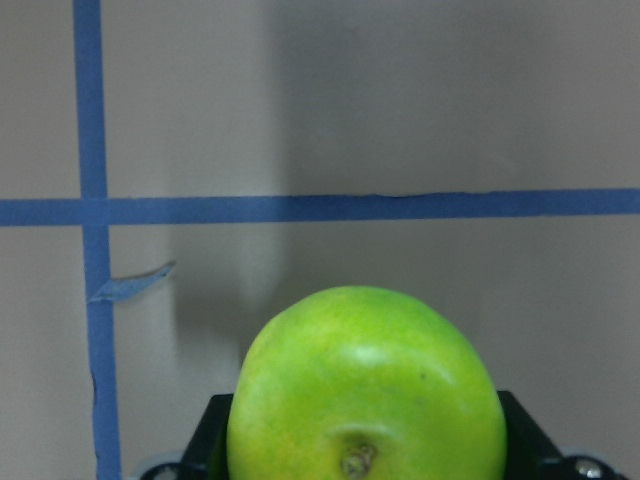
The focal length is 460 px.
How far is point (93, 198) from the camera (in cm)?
18.0
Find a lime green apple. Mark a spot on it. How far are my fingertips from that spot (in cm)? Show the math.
Where the fingertips would meet: at (358, 408), depth ≈ 16.0 cm
Lime green apple: at (361, 385), depth ≈ 13.1 cm
Forward = object depth - fingertip depth = 13.1 - 16.0 = -2.9 cm
Right of the fingertips ≈ -0.1 cm
Down from the fingertips ≈ -1.7 cm
Distance = √(forward² + right² + down²) = √((-2.9)² + (-0.1)² + (-1.7)²) = 3.4 cm
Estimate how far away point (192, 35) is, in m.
0.176
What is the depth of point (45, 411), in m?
0.185
